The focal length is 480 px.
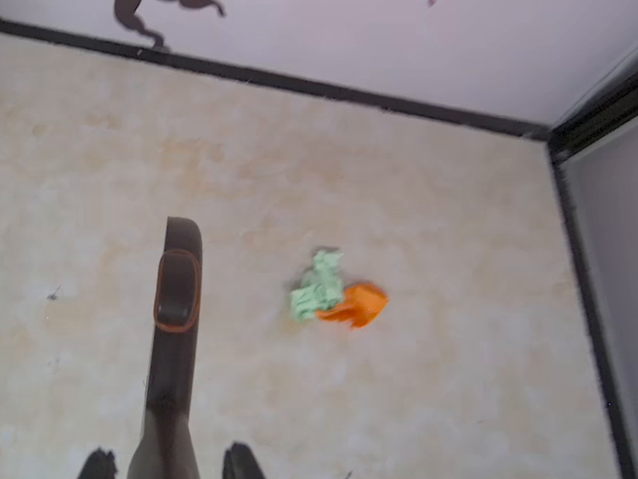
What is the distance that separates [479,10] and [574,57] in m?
0.15

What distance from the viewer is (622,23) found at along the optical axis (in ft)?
2.10

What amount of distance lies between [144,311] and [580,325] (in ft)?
1.54

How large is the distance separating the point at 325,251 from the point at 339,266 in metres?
0.02

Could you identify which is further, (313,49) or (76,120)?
(313,49)

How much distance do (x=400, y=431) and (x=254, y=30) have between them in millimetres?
446

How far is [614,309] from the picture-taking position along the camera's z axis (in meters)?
0.70

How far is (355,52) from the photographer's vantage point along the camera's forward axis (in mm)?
635

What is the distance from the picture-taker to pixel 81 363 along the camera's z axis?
16.13 inches

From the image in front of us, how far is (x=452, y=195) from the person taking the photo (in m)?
0.64

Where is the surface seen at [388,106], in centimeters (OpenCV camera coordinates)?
(8.1, -16.5, 67.1)

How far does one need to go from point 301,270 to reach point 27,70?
38.6 cm

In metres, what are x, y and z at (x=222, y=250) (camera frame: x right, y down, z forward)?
(-0.104, 0.010, 0.503)

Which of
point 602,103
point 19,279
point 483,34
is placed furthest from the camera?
point 602,103

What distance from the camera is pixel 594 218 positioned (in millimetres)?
737

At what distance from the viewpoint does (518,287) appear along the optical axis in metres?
0.62

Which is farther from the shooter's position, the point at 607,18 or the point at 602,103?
the point at 602,103

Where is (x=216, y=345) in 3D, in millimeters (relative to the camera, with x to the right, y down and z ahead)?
(-102, 97, 467)

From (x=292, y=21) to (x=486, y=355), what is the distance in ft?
1.33

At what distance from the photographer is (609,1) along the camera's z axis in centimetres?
61.4

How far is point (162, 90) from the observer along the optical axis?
21.37 inches

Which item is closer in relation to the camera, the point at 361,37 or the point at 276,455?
the point at 276,455

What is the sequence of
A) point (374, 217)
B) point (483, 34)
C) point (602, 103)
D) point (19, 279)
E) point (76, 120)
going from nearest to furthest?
point (19, 279), point (76, 120), point (374, 217), point (483, 34), point (602, 103)
